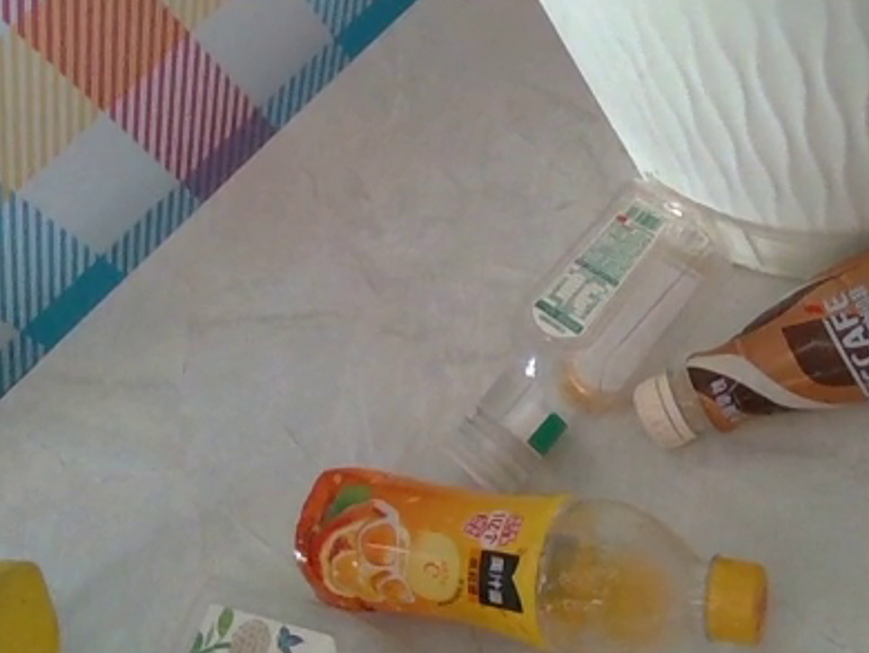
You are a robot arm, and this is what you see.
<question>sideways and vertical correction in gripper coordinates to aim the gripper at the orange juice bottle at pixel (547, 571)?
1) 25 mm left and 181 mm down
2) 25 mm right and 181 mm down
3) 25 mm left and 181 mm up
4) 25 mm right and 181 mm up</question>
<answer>2</answer>
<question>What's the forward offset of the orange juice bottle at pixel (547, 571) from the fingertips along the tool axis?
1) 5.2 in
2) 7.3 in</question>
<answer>2</answer>
